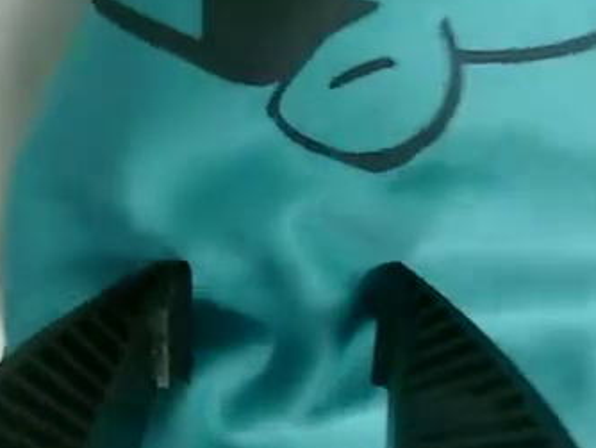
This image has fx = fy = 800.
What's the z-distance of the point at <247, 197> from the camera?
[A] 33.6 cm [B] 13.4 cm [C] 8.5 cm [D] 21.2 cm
B
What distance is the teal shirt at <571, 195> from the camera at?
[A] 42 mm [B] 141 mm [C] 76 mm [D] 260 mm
B
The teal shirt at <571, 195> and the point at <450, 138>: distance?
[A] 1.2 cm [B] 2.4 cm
B
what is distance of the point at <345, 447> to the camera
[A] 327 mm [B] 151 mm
B
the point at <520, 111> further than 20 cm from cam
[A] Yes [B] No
B
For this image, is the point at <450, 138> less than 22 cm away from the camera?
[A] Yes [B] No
A
